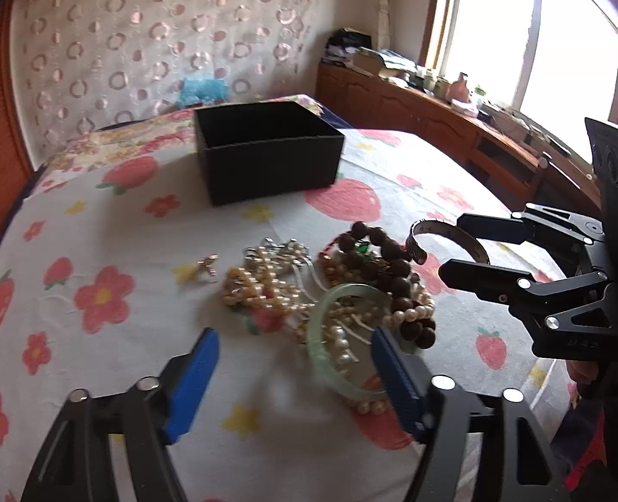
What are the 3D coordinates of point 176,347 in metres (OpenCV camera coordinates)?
(-0.077, 0.056, 0.132)

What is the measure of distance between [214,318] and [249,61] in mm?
2139

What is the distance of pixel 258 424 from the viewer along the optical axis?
0.363 ft

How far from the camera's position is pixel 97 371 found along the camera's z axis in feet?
0.353

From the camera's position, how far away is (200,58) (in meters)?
1.444

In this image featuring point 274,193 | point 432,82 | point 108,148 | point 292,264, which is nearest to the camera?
point 292,264

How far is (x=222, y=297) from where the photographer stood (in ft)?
0.527

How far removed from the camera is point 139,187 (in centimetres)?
23.2

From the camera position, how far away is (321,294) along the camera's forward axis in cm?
17.3

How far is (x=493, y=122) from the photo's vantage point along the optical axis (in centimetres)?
114.4

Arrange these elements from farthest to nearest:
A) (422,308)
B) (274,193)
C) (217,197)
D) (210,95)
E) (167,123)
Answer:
(210,95) > (167,123) > (274,193) > (217,197) > (422,308)

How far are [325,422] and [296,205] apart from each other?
17.9 cm

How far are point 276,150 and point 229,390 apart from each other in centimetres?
18.0

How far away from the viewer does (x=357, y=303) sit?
16.2 cm

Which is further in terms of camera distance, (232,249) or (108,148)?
(108,148)

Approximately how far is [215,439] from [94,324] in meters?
0.111

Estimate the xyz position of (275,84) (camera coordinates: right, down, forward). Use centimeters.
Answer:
(-25.2, -136.2, 183.1)

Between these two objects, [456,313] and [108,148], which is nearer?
[456,313]

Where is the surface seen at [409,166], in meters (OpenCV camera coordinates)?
(0.141, -0.118, 0.338)

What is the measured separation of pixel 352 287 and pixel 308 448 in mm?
96

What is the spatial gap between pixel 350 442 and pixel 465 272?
4.26 inches

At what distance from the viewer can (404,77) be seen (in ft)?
4.698

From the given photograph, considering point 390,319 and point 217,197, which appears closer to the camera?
point 390,319
